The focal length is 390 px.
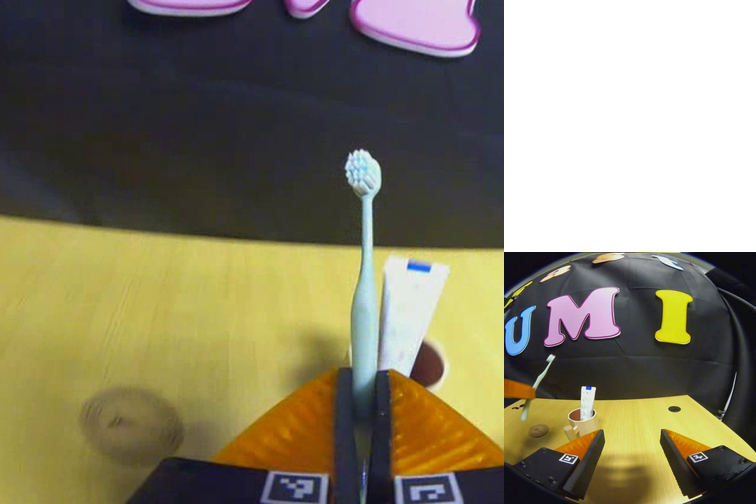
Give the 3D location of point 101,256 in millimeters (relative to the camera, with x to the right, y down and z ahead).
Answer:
(-196, 11, 466)

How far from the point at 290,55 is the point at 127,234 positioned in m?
0.34

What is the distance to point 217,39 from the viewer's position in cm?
31.0

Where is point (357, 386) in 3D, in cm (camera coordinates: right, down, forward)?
(3.5, 5.8, 13.0)

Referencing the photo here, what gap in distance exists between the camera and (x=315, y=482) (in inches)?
2.80

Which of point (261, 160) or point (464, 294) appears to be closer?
point (261, 160)

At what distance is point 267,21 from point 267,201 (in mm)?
239

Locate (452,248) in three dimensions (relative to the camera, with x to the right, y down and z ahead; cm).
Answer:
(30.7, 0.0, 53.0)

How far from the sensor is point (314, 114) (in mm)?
366

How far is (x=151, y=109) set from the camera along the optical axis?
0.36 metres

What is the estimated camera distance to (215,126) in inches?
14.99

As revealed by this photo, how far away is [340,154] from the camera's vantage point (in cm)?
40.0

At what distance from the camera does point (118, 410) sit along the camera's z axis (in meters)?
0.30

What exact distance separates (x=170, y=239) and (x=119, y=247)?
76 millimetres

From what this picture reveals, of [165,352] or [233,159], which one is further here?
[233,159]

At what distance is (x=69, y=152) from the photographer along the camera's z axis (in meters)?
0.40

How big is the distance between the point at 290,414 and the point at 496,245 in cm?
57.3

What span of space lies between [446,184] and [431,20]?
239 millimetres

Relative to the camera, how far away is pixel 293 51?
0.32m

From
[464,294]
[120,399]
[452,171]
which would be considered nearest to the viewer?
[120,399]

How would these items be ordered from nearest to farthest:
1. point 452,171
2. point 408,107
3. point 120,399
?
point 120,399
point 408,107
point 452,171

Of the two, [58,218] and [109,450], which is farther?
[58,218]
